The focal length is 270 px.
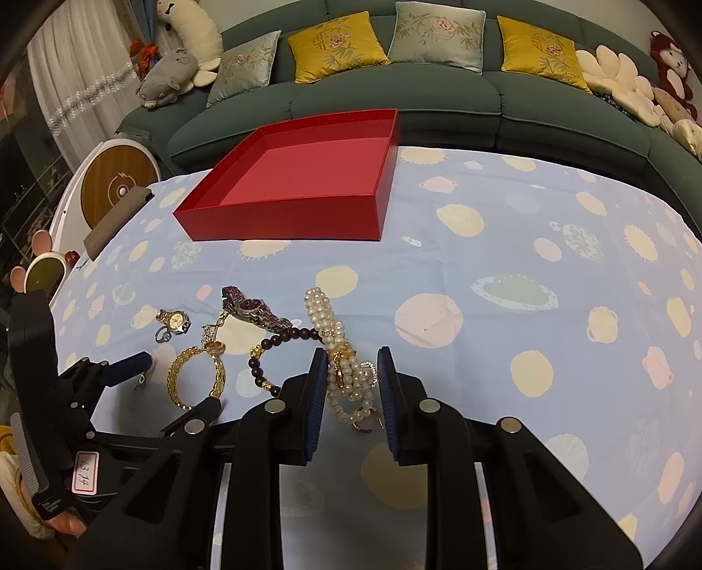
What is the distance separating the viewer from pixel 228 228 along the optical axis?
0.869 ft

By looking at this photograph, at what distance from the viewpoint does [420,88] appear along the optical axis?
661mm

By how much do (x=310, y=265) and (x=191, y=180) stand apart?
1.283ft

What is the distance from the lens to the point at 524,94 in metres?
0.567

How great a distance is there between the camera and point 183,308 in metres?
0.234

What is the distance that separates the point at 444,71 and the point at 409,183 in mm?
819

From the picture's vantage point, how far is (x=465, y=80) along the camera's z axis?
64.4 cm

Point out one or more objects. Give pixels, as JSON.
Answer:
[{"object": "pearl bracelet", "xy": [340, 364]}]

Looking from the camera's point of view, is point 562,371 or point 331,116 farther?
point 331,116

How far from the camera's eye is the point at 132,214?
1.399ft

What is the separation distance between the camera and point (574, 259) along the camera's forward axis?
7.38 inches

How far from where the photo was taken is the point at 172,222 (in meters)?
0.351

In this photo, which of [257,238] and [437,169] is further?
[437,169]

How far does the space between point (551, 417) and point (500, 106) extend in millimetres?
870

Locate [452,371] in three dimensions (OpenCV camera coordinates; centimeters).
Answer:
(6.5, 5.6, 15.9)

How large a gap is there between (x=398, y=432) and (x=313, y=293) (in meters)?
0.098

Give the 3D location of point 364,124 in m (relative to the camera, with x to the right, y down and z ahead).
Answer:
(0.020, -0.246, 0.363)

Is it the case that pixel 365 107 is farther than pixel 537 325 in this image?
Yes
